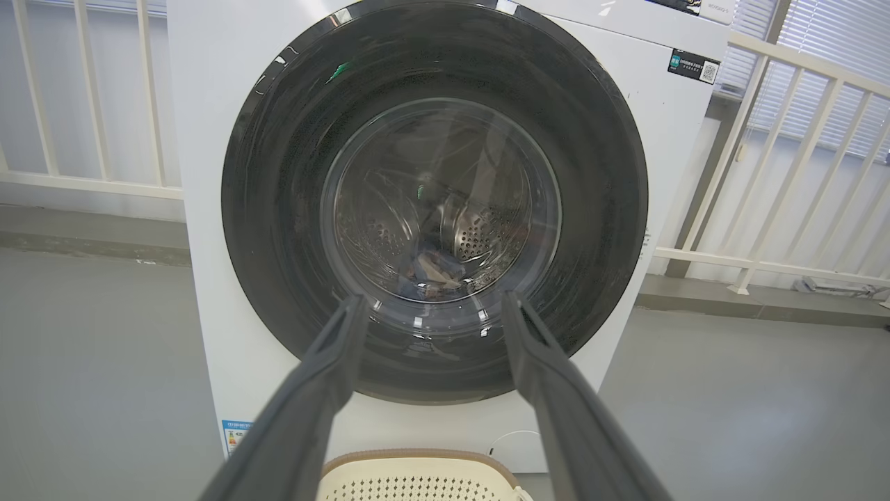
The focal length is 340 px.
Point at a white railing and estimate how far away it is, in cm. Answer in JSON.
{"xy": [780, 202], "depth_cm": 101.6}
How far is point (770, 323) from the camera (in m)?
1.18
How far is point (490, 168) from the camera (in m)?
0.39
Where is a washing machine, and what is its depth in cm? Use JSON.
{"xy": [437, 143], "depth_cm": 38.0}
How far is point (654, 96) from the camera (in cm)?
37.2
